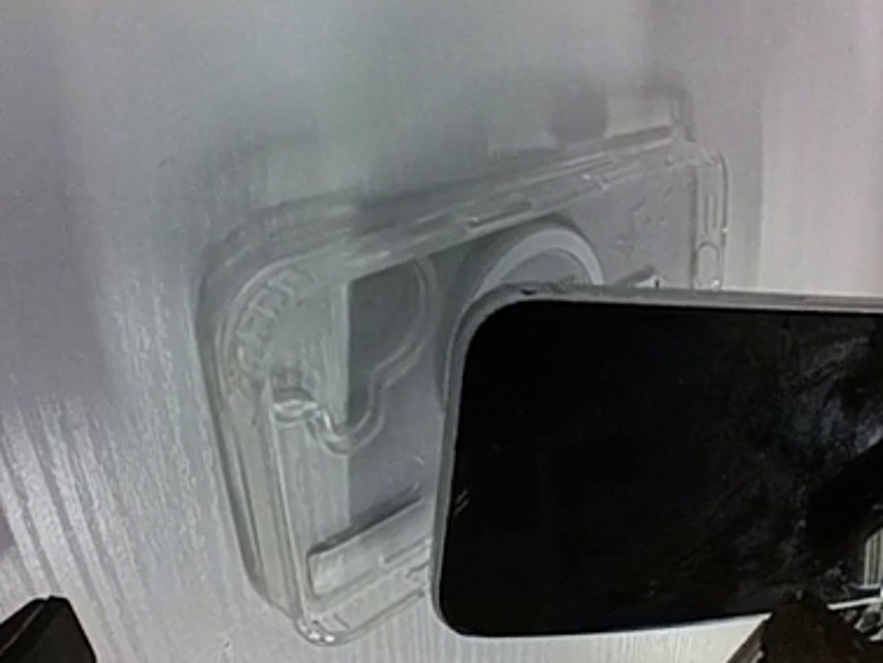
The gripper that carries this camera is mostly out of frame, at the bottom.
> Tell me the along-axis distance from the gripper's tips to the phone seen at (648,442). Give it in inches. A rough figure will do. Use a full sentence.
The remaining forward travel before the fingers are even with the phone is 2 in.
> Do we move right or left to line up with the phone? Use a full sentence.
To reach the phone, the hand has to go right.
